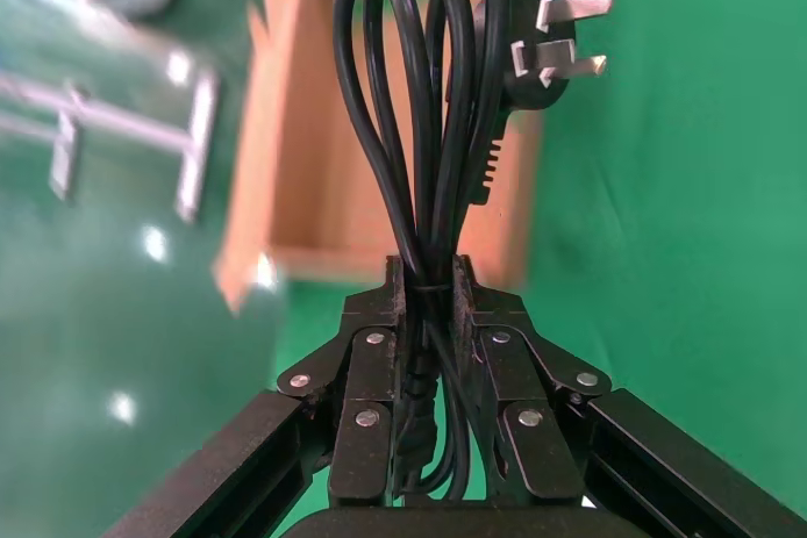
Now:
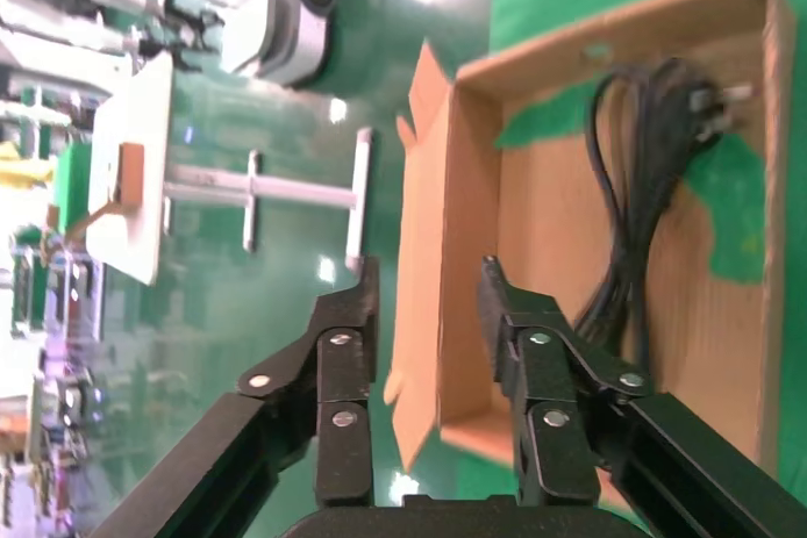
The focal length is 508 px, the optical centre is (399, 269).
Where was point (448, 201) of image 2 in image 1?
[287, 61]
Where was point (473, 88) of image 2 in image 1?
out of view
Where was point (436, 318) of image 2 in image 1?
[268, 166]
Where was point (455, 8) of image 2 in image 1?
out of view
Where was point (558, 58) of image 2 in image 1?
out of view
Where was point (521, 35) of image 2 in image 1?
out of view
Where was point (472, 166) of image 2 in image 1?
[312, 36]
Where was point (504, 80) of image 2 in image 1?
out of view
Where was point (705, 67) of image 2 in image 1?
out of view
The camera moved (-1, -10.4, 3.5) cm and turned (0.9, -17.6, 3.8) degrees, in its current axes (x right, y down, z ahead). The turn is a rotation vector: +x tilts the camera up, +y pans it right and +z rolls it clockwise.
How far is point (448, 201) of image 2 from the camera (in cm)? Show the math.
Same point in image 1: (287, 61)
Lens distortion: small
Without the rotation = (287, 61) rotated by (-0.9, 17.6, -3.8) degrees = (432, 78)
Disparity in y = 78 - 201 = -123 px
Pixels from centre = 78 - 269 = -191 px
Depth = (focal length * move down - pixels from centre * move ahead) / disparity = (508 * (-10.4) - (-191) * 3.5) / (-123) = (-5283.2 - (-668.5)) / (-123) = -4614.7 / (-123) = 37.5 cm
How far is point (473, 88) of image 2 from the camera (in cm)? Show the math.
Same point in image 1: out of view, so can't triangulate
Depth ≈ 37.1 cm
